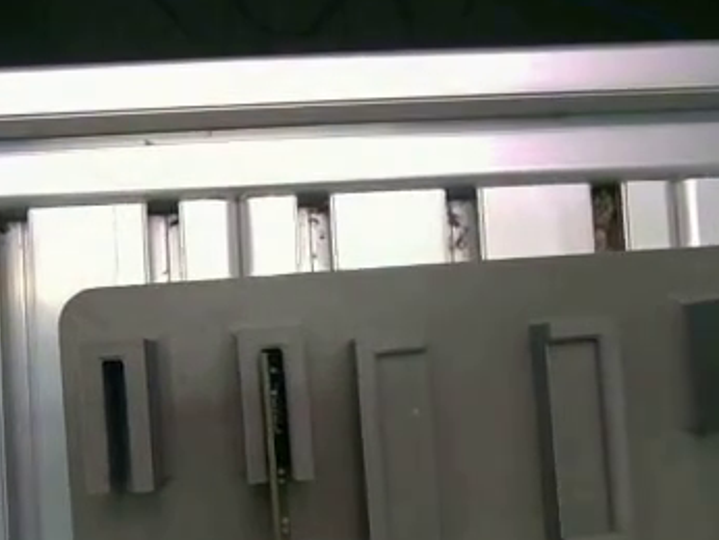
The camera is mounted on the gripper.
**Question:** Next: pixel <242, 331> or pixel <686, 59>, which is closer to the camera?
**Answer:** Pixel <242, 331>.

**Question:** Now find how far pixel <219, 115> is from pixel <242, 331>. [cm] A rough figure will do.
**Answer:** Around 7cm.

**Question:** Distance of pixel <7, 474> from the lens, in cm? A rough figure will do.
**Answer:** Around 20cm.

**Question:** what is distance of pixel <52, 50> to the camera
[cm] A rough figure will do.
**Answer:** Around 105cm.

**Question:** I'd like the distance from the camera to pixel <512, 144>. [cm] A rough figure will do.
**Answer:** Around 23cm.

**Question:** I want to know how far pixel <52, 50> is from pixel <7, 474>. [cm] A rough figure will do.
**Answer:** Around 96cm.

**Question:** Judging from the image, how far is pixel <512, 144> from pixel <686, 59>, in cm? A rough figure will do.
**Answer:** Around 5cm.

